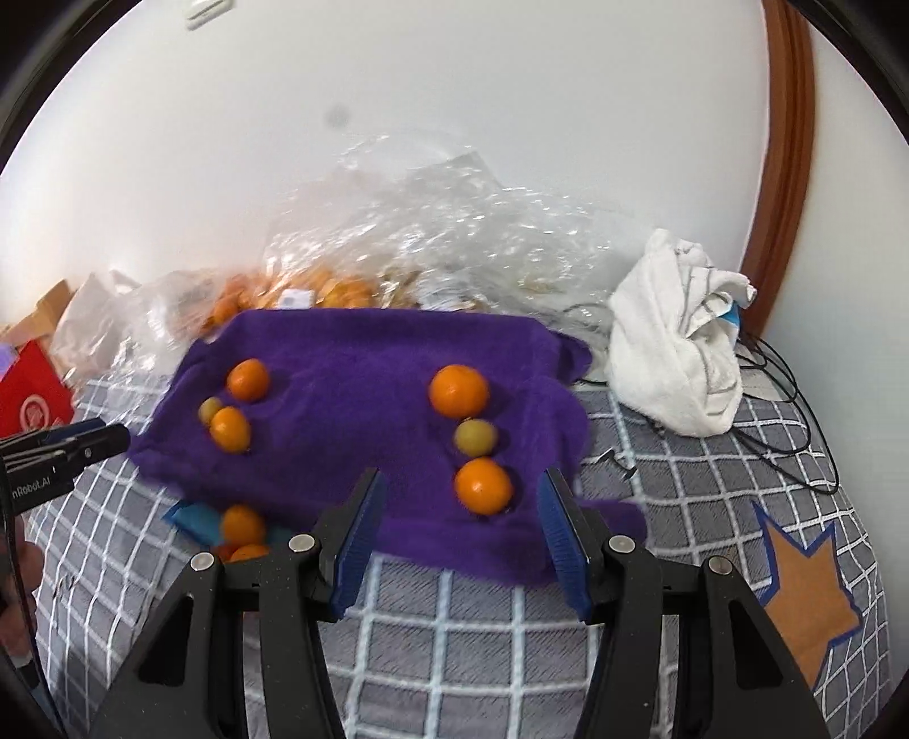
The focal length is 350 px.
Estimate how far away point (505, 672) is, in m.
0.140
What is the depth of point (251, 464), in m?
0.234
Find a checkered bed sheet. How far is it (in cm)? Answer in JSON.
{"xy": [433, 652], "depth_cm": 15.0}
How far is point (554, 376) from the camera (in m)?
0.260
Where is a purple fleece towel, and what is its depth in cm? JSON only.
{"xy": [345, 403], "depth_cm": 28.2}
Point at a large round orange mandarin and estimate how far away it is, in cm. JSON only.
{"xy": [459, 391], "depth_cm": 24.7}
